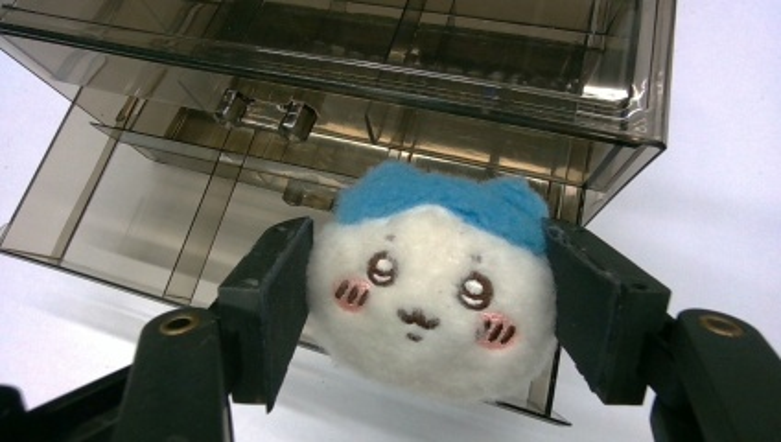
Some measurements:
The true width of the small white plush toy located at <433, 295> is 5.3 cm.
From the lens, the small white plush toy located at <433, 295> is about 7.8 cm away.
